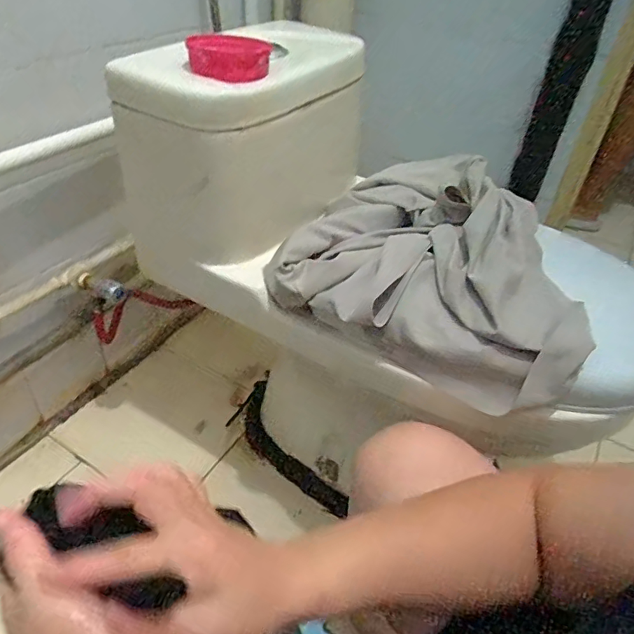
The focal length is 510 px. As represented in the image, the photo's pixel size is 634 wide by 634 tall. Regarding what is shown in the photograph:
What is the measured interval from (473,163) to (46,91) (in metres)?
0.576

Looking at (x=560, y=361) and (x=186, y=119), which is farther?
(x=186, y=119)

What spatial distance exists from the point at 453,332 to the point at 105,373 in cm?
77.1

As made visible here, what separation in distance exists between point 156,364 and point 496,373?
2.491ft

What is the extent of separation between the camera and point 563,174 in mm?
1110

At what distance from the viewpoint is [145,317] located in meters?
1.086

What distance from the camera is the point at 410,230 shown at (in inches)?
24.12

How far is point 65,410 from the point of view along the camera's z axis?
3.205 ft

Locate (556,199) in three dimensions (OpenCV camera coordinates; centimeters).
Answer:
(57.5, -28.2, 121.4)

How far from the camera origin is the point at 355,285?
558mm

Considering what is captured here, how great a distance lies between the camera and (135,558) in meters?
0.274

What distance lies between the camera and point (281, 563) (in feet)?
1.028

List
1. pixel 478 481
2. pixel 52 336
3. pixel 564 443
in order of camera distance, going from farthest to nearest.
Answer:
pixel 52 336 > pixel 564 443 > pixel 478 481

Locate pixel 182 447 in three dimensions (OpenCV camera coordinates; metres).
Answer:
(-0.252, 0.245, 0.946)

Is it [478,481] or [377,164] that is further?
[377,164]

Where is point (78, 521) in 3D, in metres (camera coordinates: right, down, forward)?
(-0.132, 0.113, 0.279)

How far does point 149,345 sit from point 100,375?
0.114 m

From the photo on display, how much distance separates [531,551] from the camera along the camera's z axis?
36.4 cm

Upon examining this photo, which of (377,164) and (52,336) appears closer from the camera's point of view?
(52,336)

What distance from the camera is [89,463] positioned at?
0.918 meters

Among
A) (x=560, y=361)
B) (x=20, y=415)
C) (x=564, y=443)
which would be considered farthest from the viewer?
(x=20, y=415)

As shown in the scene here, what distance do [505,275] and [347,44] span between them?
1.377 feet

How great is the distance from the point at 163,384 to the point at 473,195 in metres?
0.722
